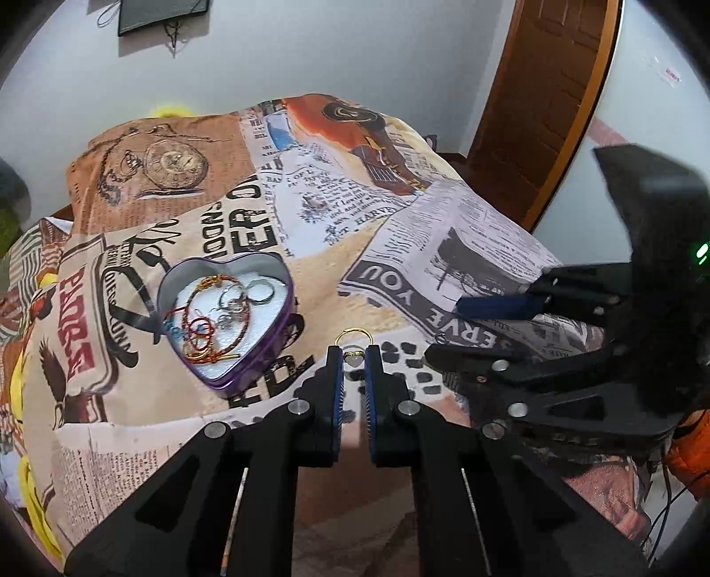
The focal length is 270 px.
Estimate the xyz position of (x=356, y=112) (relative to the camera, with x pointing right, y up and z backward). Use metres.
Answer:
(0.000, 0.431, -0.579)

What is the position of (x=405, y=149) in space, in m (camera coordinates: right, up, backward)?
(0.109, 0.297, -0.537)

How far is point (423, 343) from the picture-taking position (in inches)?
6.43

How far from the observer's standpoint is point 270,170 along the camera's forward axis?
0.316 m

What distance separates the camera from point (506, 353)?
0.380ft

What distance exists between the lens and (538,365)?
0.098m

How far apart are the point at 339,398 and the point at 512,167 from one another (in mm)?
2079

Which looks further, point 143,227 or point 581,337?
point 143,227

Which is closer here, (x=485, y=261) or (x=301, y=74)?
(x=485, y=261)

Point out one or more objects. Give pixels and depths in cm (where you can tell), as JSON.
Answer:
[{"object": "heart stone", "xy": [355, 359]}, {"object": "purple heart-shaped tin", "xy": [260, 351], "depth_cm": 15.5}, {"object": "wooden door", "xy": [542, 89], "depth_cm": 110.9}, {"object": "newspaper-print cloth", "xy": [400, 231], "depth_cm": 23.1}]

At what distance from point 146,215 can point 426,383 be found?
1.402 ft

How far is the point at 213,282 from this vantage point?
0.584 ft

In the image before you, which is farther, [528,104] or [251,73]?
[528,104]

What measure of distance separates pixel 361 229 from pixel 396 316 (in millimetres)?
102

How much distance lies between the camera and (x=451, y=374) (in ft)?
0.486

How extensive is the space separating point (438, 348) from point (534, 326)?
0.363 ft

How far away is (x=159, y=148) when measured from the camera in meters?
0.353

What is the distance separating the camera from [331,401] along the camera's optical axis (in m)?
0.084
